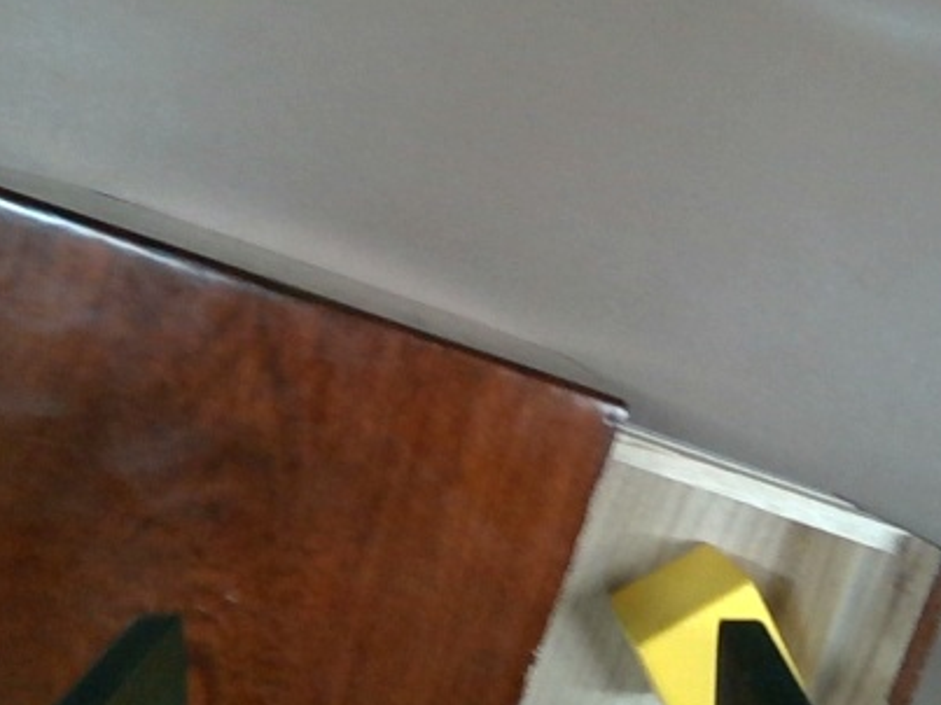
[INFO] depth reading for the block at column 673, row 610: 0.336 meters
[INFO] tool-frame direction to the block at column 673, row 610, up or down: down
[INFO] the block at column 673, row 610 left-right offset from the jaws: right: 0.072 meters
